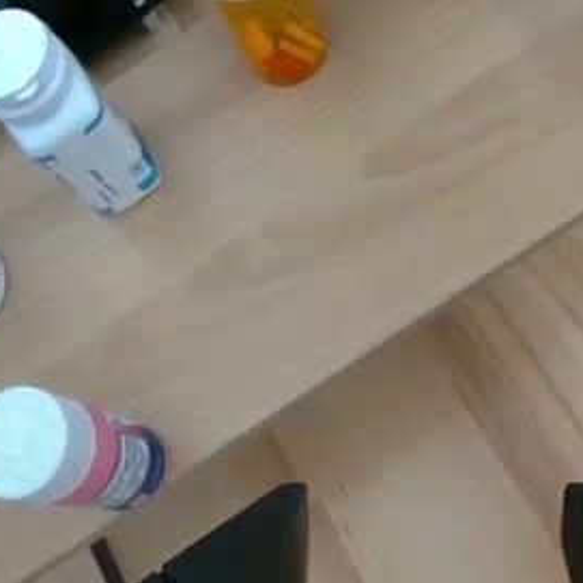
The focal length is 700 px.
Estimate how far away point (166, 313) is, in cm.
32.0
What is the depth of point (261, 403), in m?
0.30
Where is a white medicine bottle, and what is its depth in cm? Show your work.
Location: (22, 76)
Edges: (22, 149), (91, 81)
Size in pixels = √((91 − 22)² + (149 − 81)²) = 97 px
True size ≈ 3.9 cm
Depth = focal length × true size ÷ size in pixels = 700 × 3.9 ÷ 97 = 28.1 cm
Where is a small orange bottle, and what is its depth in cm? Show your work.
Location: (293, 63)
Edges: (239, 41), (325, 41)
Size in pixels = 325 − 239 = 86 px
True size ≈ 4.0 cm
Depth = focal length × true size ÷ size in pixels = 700 × 4.0 ÷ 86 = 32.6 cm
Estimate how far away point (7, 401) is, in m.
0.24
